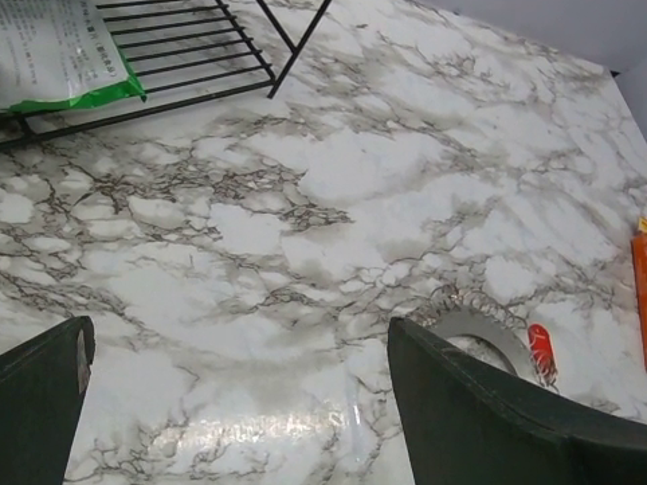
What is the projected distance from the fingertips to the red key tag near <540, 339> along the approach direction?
17.0cm.
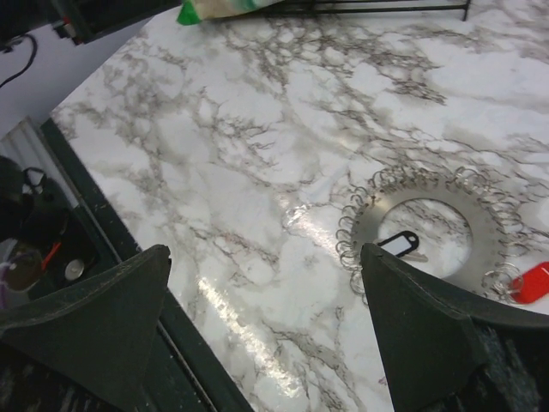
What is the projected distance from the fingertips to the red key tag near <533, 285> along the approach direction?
5.2cm.
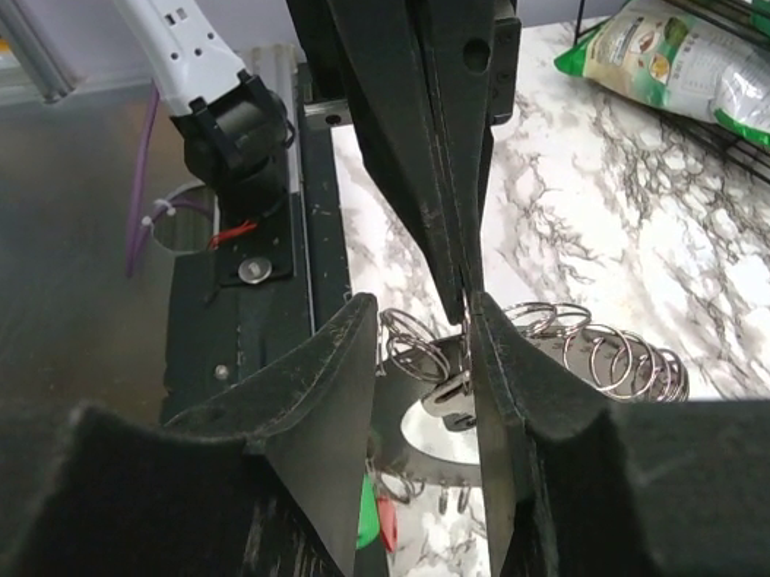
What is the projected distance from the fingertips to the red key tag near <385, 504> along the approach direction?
3.1cm.
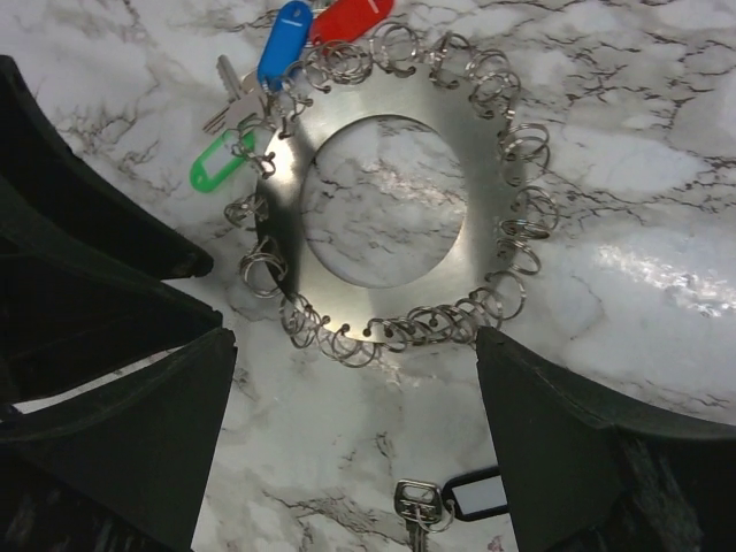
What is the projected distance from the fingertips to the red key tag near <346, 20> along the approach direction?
17.1cm.
